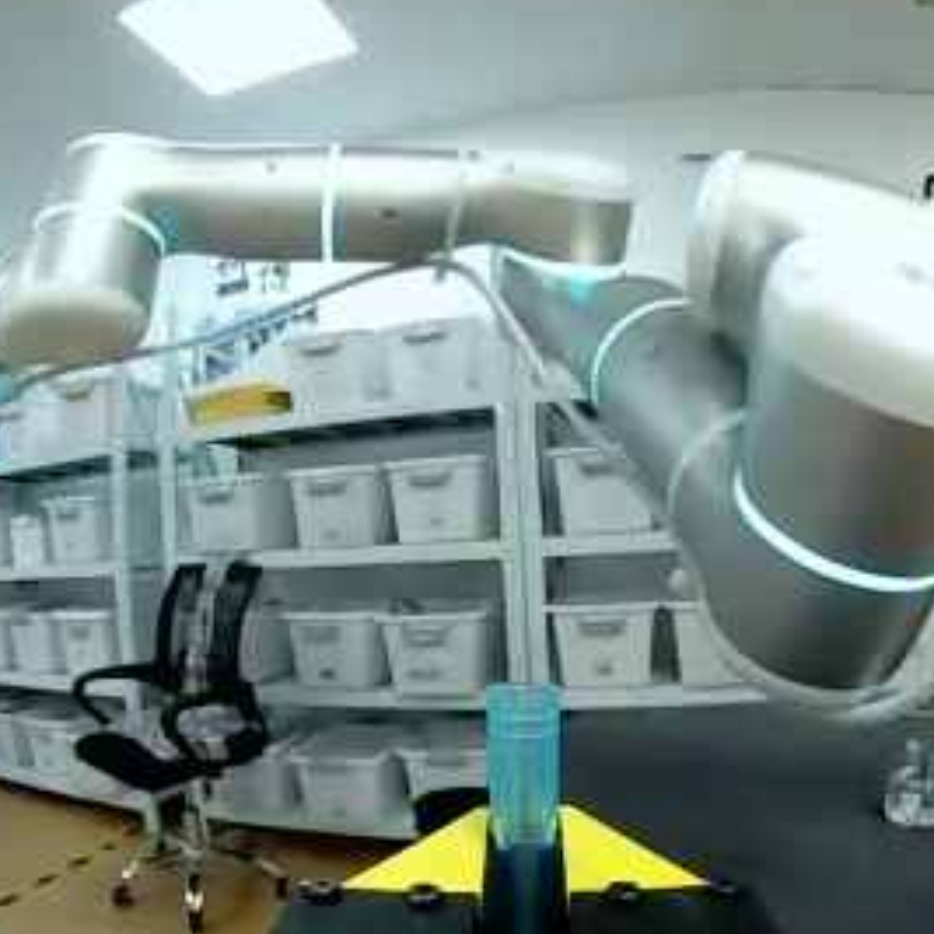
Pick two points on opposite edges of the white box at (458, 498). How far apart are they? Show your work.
True size ≈ 29.0 cm
Endpoints: (393, 498), (494, 498)
Apparent size = 494 − 393 = 101 px
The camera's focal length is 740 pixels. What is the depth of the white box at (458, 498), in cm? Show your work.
Distance from the camera = focal length × true size / apparent size = 740 × 29.0 / 101 = 212.5 cm
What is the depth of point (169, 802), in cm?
235.5
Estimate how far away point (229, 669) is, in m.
1.830
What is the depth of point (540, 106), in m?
2.511
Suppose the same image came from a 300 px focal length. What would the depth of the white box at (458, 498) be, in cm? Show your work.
Distance from the camera = focal length × true size / apparent size = 300 × 29.0 / 101 = 86.1 cm
